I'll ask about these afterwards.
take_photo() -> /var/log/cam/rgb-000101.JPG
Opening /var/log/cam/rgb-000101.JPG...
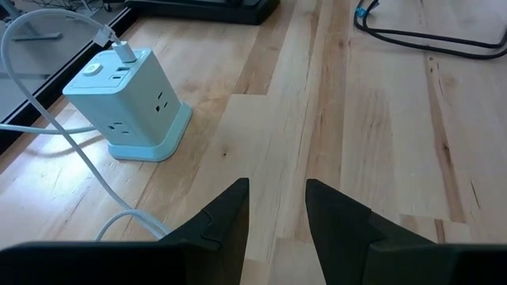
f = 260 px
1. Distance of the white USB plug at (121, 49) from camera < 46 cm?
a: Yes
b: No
a: Yes
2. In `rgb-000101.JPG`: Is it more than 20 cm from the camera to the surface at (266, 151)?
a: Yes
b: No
a: Yes
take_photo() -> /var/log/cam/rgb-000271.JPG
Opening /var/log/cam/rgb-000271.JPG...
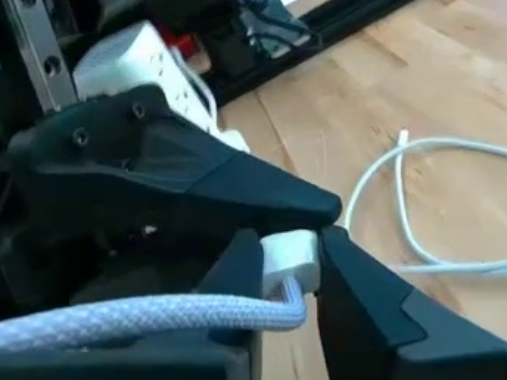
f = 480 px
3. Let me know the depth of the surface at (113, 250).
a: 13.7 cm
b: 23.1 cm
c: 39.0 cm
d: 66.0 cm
a: 13.7 cm
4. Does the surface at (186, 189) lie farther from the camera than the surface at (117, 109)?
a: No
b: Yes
a: No
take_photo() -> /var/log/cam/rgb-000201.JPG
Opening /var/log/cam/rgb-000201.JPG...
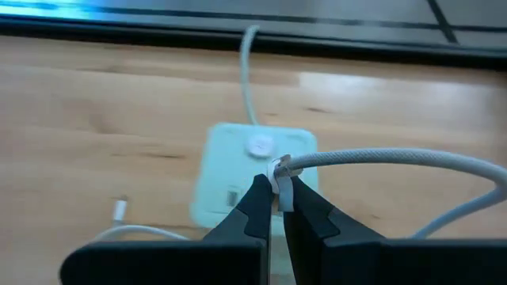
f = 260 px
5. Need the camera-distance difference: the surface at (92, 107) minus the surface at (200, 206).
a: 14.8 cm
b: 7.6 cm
a: 14.8 cm
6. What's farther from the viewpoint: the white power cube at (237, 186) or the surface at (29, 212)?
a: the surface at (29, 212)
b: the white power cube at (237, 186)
a: the surface at (29, 212)
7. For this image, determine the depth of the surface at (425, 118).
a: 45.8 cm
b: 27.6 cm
b: 27.6 cm
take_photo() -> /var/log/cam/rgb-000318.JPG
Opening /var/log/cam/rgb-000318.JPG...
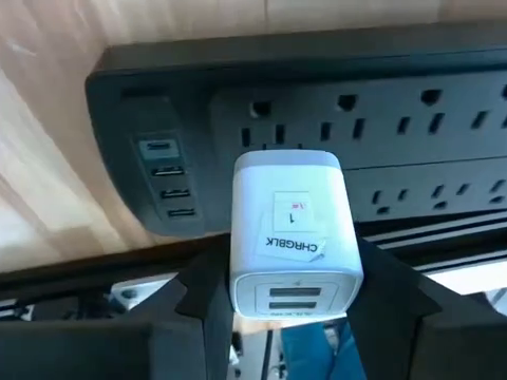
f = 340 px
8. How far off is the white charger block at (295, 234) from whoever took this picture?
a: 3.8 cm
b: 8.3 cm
b: 8.3 cm
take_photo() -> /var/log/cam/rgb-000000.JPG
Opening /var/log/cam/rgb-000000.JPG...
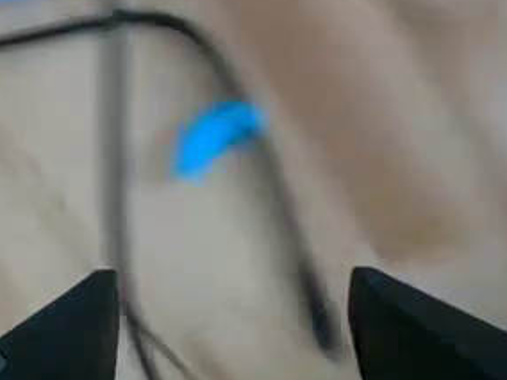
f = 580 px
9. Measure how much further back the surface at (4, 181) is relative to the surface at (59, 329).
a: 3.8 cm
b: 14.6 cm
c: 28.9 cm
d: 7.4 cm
b: 14.6 cm
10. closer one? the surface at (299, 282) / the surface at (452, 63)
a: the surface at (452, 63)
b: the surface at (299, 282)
a: the surface at (452, 63)
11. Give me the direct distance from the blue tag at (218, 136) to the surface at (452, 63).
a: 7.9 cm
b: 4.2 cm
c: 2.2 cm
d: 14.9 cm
a: 7.9 cm
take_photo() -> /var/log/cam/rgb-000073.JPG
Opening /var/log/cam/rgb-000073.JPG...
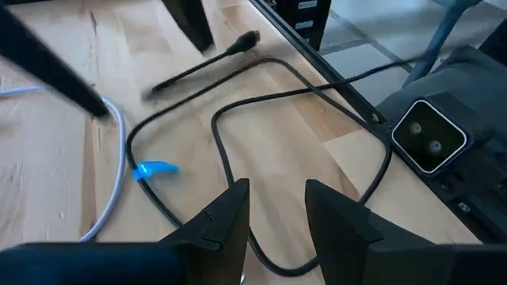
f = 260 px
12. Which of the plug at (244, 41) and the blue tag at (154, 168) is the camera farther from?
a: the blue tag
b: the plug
b: the plug
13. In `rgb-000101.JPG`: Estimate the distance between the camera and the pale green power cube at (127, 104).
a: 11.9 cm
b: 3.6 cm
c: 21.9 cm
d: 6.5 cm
c: 21.9 cm
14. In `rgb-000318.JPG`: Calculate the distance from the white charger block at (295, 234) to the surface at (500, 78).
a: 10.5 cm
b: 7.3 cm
a: 10.5 cm
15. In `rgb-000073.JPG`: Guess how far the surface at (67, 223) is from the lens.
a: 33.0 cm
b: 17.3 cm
b: 17.3 cm
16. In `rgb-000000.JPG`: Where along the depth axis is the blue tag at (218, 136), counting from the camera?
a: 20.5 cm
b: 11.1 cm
a: 20.5 cm
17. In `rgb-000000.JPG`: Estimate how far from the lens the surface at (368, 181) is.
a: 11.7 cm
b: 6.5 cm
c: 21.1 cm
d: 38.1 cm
c: 21.1 cm
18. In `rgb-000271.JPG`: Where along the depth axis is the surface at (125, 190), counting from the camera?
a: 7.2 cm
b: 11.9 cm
b: 11.9 cm
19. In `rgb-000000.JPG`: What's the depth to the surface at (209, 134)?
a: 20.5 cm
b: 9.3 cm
a: 20.5 cm
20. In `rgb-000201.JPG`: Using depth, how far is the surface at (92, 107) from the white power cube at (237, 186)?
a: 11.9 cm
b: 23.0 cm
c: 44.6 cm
b: 23.0 cm
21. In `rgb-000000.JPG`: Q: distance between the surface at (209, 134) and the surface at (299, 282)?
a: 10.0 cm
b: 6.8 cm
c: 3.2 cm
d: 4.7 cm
b: 6.8 cm
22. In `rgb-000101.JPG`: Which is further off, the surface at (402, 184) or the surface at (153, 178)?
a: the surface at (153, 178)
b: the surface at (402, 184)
a: the surface at (153, 178)
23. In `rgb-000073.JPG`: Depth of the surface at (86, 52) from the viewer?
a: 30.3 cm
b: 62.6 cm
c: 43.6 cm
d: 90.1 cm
a: 30.3 cm
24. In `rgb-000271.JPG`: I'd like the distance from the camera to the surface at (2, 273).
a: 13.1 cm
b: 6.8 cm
a: 13.1 cm
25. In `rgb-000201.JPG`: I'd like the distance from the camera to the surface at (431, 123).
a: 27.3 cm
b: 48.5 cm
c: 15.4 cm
a: 27.3 cm
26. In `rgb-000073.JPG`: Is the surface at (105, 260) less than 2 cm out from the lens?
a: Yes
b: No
b: No
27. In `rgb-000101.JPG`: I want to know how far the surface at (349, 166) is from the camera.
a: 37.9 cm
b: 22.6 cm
b: 22.6 cm
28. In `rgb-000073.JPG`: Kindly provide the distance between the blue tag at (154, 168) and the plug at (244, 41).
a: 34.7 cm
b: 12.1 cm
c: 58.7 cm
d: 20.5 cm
d: 20.5 cm
